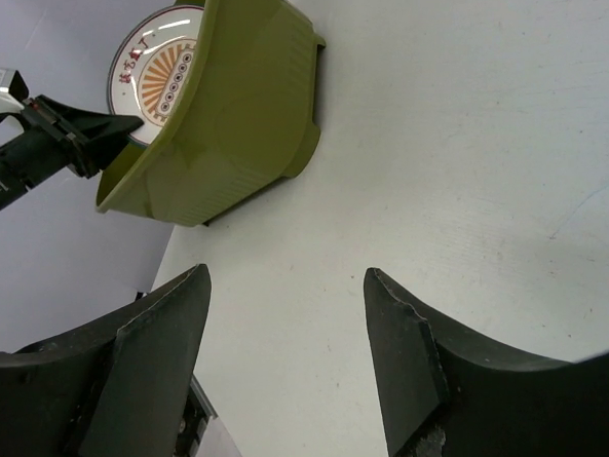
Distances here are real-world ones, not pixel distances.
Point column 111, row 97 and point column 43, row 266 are 407 millimeters apart.
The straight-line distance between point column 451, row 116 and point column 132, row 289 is 743 millimeters.
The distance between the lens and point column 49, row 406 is 56 millimeters.
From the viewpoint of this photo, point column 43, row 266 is 750 millimeters away.
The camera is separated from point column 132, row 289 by 847 millimeters.
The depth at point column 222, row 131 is 395 millimeters.
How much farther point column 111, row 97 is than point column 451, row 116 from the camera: 204 millimeters.
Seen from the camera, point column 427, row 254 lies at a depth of 307 millimeters.
